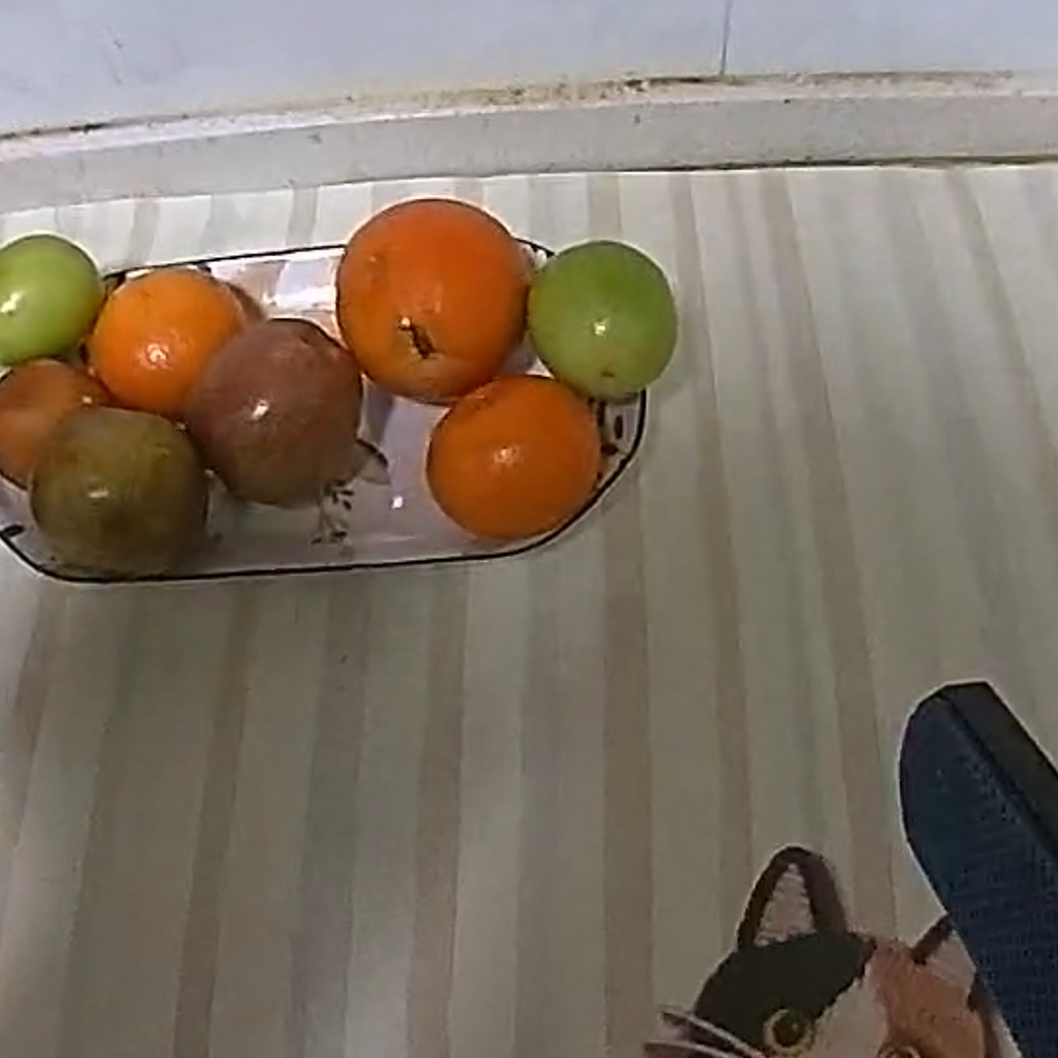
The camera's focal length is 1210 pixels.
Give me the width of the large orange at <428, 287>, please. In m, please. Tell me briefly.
Probably around 0.071 m.
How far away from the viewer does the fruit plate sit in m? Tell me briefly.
Around 0.465 m.
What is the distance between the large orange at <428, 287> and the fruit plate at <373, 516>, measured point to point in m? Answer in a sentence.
I get 0.092 m.
